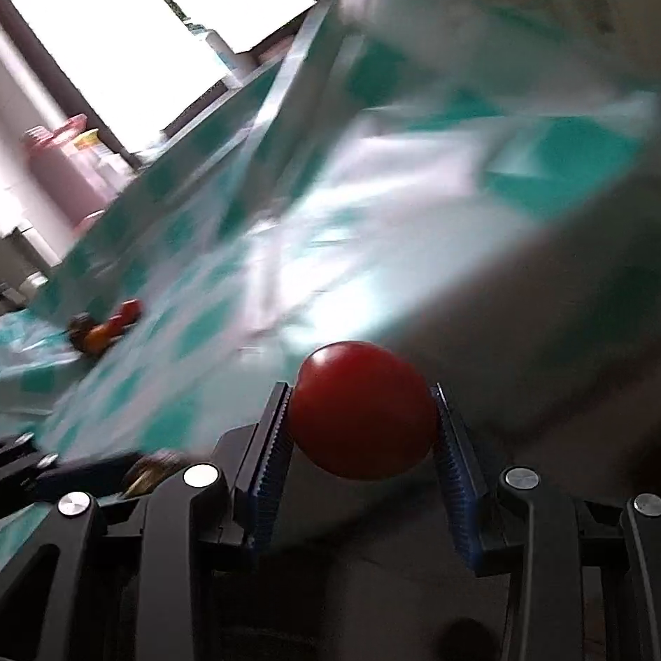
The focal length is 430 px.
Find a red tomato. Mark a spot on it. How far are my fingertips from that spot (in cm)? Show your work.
Where the fingertips would meet: at (364, 408), depth: about 12.9 cm
Red tomato: at (364, 417), depth: about 9.9 cm
Ahead = object depth - fingertip depth = 9.9 - 12.9 = -3.0 cm
Right of the fingertips: about 0.0 cm
Down from the fingertips: about -0.6 cm
Total distance = sqrt(ahead^2 + right^2 + down^2) = sqrt((-3.0)^2 + 0.0^2 + (-0.6)^2) = 3.1 cm
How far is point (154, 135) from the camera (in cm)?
126.0
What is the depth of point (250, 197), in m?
0.456
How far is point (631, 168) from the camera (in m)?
0.128
